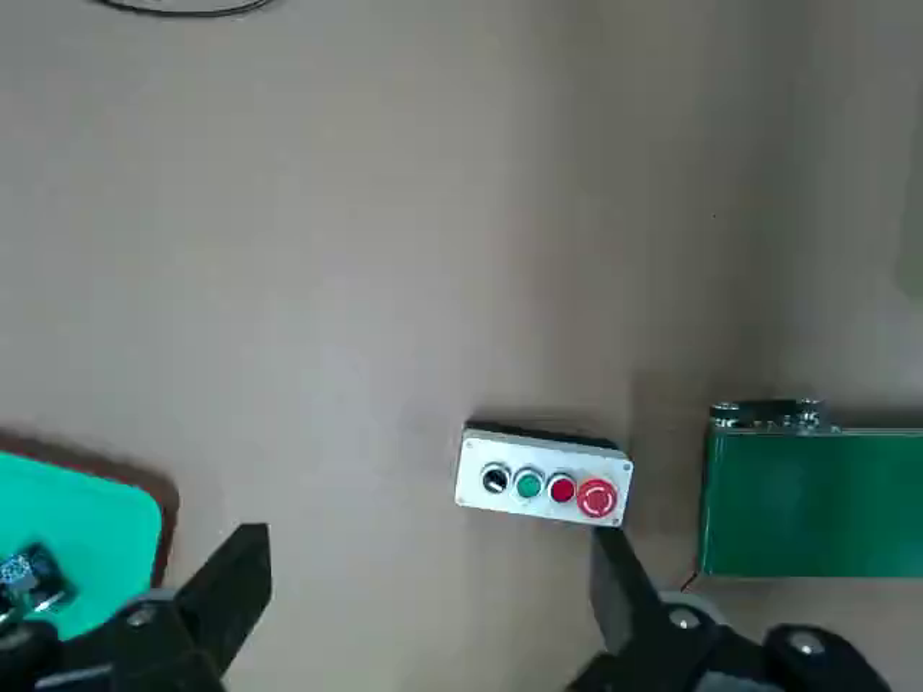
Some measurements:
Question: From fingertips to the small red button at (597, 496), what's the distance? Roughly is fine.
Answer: 16in.

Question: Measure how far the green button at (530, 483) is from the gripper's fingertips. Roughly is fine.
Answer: 16in.

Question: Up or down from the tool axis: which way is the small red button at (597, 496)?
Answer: Down.

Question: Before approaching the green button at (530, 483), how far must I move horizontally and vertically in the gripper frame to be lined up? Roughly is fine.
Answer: Right by 3in and down by 5in.

